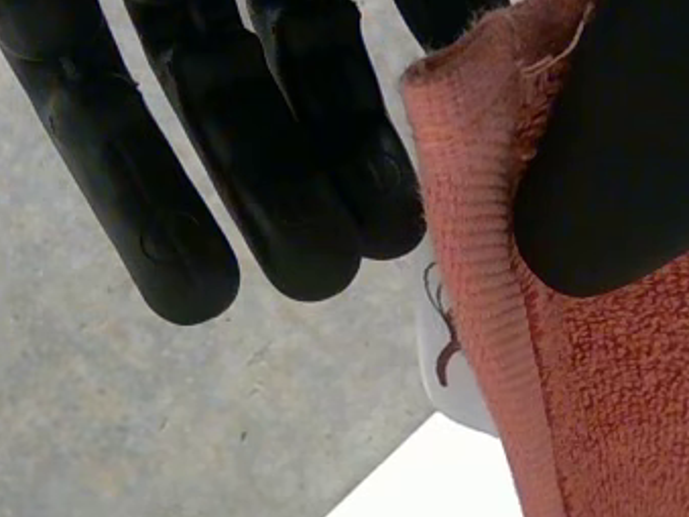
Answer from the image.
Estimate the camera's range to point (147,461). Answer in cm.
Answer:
Approx. 65.9 centimetres.
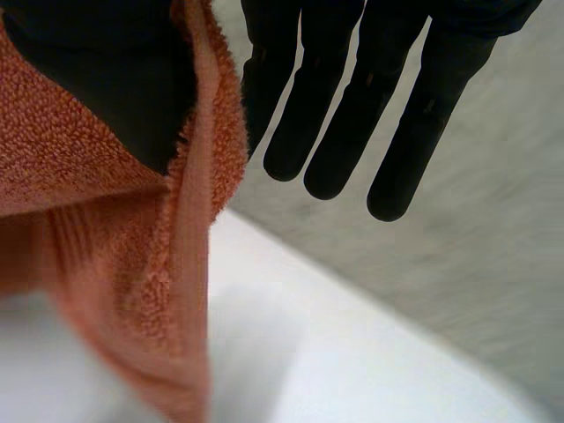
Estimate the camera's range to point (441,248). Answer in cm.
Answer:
Approx. 51.6 centimetres.
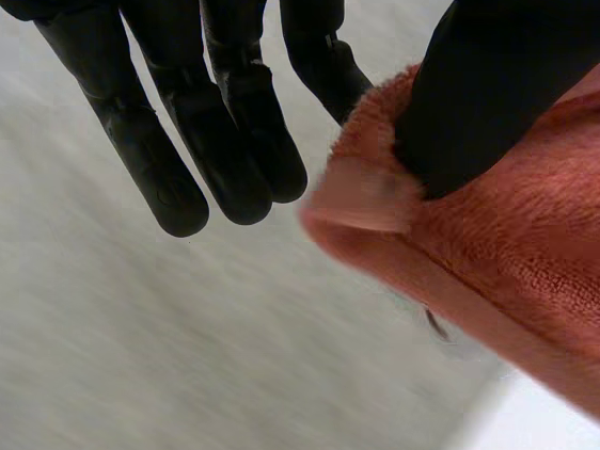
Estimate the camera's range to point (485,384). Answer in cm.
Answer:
Approx. 56.6 centimetres.
